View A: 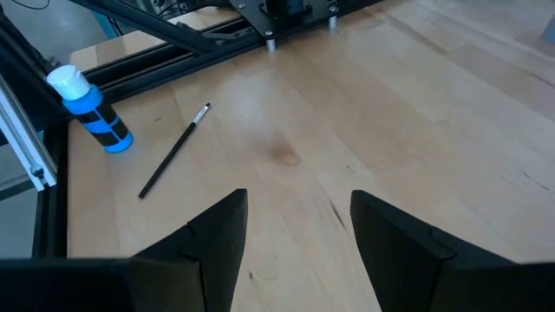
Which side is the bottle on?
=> left
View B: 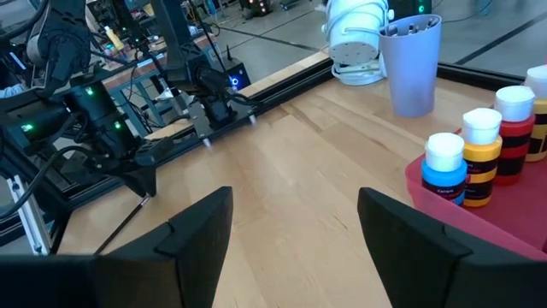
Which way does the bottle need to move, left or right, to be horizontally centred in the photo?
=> left
